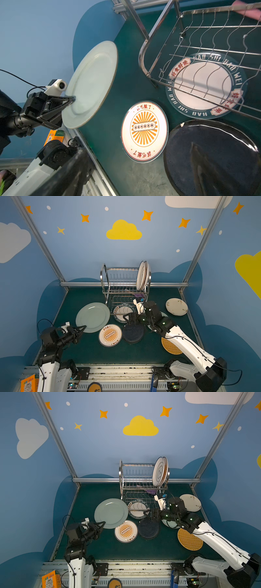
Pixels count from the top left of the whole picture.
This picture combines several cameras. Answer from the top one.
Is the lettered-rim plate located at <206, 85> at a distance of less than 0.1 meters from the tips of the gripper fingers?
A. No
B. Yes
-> A. No
